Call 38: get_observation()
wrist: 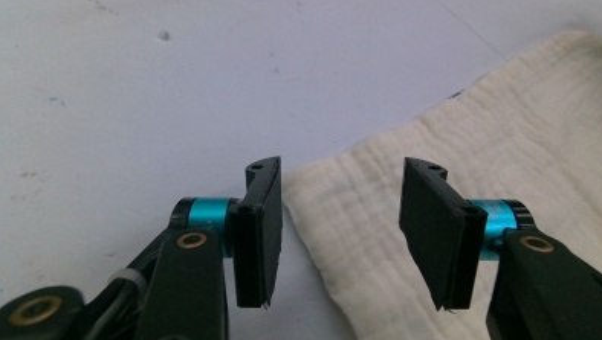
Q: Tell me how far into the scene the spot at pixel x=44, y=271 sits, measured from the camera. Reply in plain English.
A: Approximately 108 millimeters.
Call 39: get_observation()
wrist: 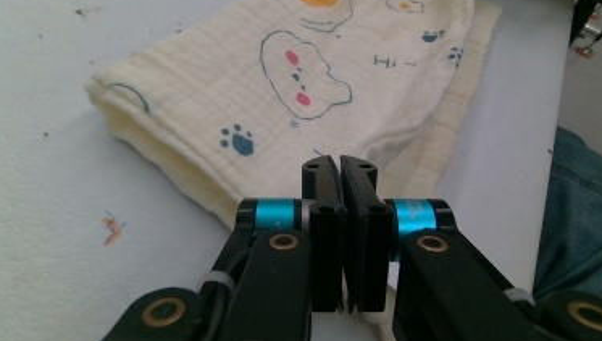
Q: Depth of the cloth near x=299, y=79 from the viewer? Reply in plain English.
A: Depth: 190 millimeters.
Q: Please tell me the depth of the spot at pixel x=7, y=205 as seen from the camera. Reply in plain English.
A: I'd estimate 124 millimeters.
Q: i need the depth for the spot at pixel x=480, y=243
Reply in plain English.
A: 155 millimeters, roughly.
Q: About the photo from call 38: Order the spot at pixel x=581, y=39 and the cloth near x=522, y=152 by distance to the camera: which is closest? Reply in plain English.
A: Should be the cloth near x=522, y=152.
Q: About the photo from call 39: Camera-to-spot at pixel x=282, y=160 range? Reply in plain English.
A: It's 155 millimeters away.
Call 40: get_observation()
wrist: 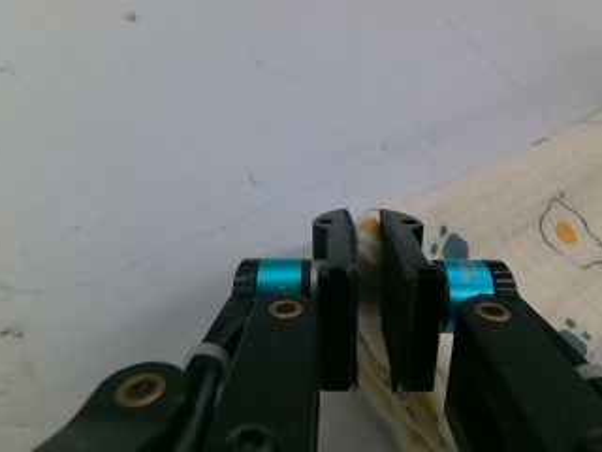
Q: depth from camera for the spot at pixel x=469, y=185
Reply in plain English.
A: Approximately 151 millimeters.
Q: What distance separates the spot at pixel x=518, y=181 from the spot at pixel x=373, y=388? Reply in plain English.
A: About 106 millimeters apart.
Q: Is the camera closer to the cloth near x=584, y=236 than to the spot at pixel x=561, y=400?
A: no
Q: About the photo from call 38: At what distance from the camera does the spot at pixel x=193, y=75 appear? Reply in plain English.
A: 161 millimeters from the camera.
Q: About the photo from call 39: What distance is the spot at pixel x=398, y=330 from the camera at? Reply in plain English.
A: The depth is 77 millimeters.
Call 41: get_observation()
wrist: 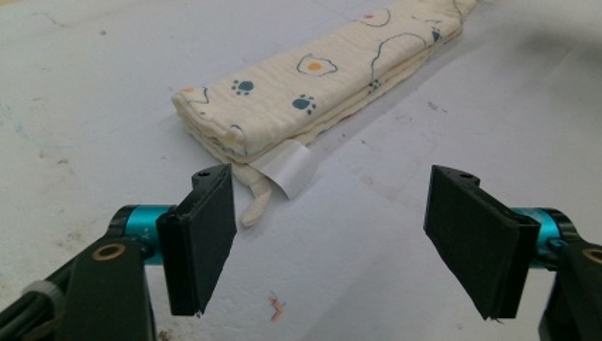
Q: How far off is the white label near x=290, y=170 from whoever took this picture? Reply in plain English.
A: Estimated at 180 millimeters.
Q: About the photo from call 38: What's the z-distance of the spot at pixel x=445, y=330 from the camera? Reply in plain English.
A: Approximately 122 millimeters.
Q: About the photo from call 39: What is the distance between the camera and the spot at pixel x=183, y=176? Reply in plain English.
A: The depth is 139 millimeters.
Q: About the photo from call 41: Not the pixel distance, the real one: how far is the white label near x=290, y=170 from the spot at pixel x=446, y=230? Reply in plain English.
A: It comes to 103 millimeters.
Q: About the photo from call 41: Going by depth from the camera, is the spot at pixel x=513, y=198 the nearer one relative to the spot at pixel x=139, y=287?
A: no
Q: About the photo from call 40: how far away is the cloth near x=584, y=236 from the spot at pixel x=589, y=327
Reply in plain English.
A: Around 40 millimeters, point to point.
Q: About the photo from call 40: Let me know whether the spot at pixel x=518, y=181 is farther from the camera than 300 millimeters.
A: no
